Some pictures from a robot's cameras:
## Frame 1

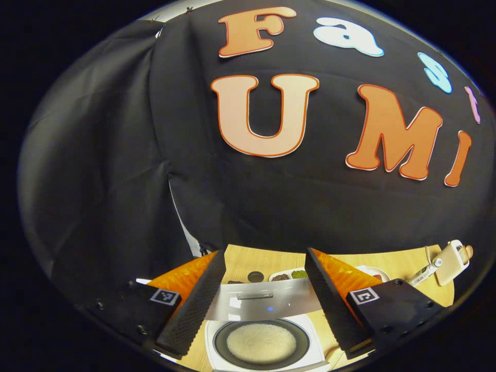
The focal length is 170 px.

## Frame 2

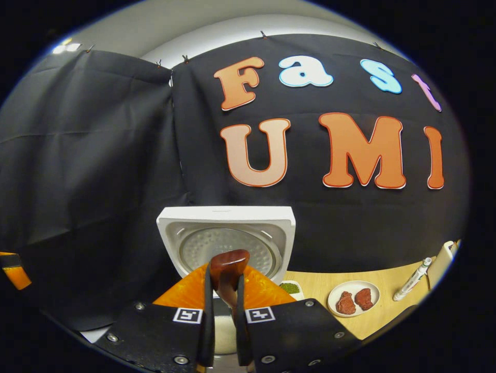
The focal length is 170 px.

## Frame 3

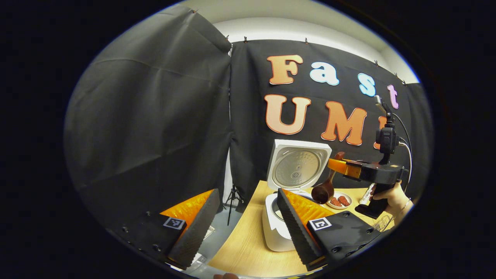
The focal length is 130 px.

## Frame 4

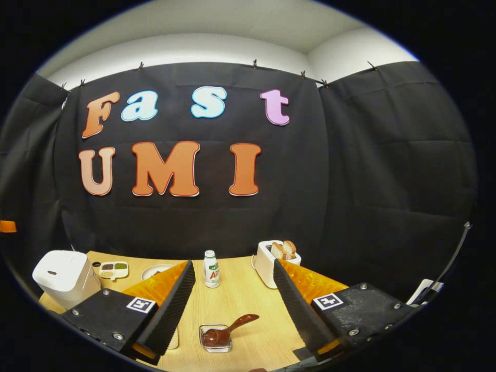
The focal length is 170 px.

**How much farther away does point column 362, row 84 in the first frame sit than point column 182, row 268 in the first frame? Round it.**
18 centimetres.

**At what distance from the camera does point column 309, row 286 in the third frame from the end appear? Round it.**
48 centimetres.

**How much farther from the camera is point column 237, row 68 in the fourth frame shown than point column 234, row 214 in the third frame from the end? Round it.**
57 centimetres.

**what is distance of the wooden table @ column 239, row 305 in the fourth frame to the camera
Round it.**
44 centimetres.

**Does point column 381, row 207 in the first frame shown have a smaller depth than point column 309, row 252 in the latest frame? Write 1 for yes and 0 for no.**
1

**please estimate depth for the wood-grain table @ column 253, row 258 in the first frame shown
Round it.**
57 centimetres.

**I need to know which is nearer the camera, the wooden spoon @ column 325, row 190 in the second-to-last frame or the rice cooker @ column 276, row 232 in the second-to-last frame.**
The rice cooker.

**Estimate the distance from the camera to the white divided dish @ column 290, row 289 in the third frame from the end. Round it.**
47 centimetres.

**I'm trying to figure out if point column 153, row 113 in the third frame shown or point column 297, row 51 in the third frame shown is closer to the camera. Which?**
Point column 153, row 113 in the third frame shown.

